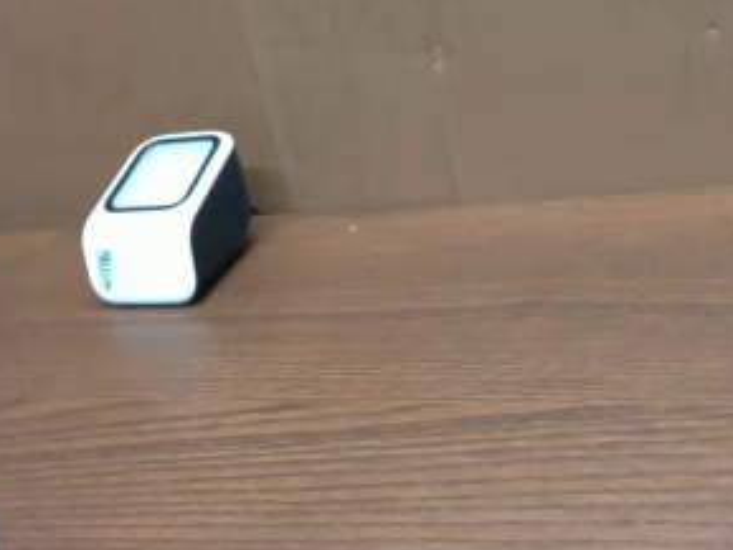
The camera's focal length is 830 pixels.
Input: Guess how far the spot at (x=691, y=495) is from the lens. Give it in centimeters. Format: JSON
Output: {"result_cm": 33.7}
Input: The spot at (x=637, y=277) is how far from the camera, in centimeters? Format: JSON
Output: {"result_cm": 50.0}
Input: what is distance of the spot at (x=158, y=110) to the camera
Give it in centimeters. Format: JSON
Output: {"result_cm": 70.4}
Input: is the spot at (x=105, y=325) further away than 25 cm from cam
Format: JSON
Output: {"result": true}
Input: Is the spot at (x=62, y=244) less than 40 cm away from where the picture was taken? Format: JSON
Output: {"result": false}
